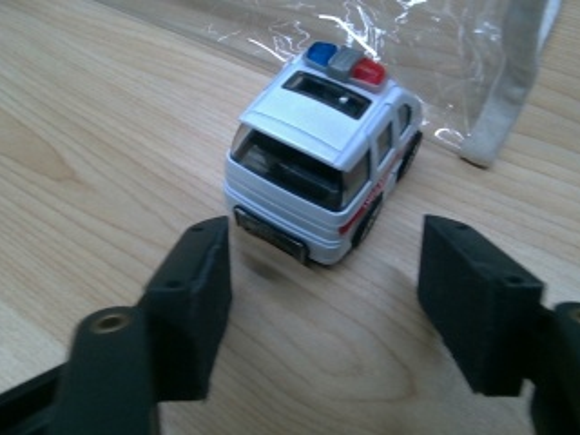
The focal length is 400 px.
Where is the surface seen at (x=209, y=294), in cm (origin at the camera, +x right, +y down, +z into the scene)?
(-1.5, 1.4, 7.2)

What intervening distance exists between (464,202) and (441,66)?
0.066 m

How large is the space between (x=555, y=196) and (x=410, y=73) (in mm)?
70

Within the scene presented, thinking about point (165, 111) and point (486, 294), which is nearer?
point (486, 294)

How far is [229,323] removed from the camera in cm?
10.5

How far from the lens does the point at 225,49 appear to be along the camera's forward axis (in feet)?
0.543

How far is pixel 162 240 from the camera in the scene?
11.9 cm

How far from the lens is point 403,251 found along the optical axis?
4.58 inches

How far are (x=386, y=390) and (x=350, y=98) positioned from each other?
7.1 cm

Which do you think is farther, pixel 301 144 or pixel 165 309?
pixel 301 144

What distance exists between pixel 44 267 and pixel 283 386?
0.253ft

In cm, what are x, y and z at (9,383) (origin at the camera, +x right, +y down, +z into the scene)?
(-7.0, 4.1, 9.8)

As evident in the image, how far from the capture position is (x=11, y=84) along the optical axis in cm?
15.6

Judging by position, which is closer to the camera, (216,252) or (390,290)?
(216,252)

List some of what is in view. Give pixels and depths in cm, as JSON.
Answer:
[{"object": "roof", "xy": [321, 154], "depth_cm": 9.3}]

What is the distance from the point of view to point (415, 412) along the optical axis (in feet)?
0.308

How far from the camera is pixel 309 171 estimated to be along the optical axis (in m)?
0.098

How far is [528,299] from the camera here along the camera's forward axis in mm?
64
